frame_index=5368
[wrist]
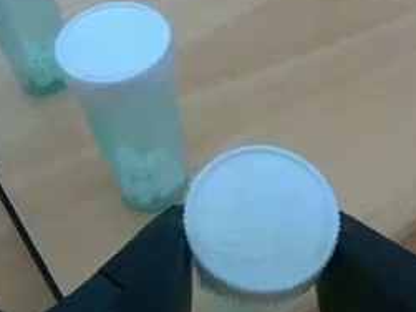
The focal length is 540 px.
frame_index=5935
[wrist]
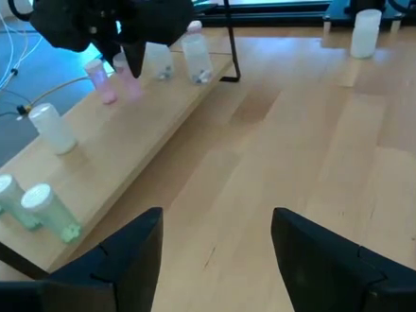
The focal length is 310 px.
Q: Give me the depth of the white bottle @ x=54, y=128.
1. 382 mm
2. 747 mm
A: 1
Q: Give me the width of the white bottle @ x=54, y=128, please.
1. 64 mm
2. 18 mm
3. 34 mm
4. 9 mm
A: 3
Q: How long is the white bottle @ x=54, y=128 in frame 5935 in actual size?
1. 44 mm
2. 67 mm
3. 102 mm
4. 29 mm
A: 2
